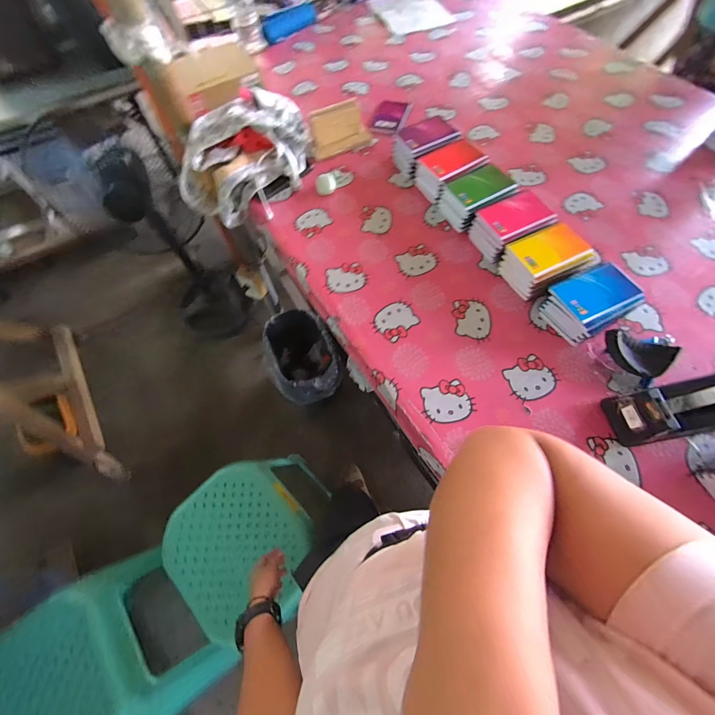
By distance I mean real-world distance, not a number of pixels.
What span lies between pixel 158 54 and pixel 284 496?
94.9 cm

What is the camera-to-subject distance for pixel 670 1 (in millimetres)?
1470

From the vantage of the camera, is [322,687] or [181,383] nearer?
[322,687]

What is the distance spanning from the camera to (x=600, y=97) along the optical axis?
828 millimetres

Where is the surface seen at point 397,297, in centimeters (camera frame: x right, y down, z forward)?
(8.1, -12.0, 62.6)

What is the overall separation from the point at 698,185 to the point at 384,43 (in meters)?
0.973

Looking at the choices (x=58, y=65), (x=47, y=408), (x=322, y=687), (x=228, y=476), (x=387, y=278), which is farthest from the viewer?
(x=58, y=65)

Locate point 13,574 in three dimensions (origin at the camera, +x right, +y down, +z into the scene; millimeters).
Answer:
(-1044, 658, 947)

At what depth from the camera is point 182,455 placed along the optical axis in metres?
1.481

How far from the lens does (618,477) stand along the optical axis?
0.216m

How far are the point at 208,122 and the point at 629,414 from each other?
98.7cm

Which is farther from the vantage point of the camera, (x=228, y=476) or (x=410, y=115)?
(x=410, y=115)

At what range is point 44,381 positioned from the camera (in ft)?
3.897

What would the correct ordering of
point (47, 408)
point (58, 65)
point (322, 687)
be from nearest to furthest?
point (322, 687) < point (47, 408) < point (58, 65)

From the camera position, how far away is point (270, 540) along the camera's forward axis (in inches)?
26.62

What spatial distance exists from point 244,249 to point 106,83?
1284 millimetres

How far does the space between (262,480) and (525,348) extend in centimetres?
63.1

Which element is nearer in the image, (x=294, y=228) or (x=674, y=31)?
(x=294, y=228)

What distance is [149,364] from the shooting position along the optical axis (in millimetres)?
1455

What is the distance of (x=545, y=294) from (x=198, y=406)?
151.0 cm

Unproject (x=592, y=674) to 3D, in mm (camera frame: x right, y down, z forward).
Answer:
(114, 154, 152)

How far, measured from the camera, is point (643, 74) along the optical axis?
83.6 cm

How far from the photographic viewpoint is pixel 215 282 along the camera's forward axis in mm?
1501
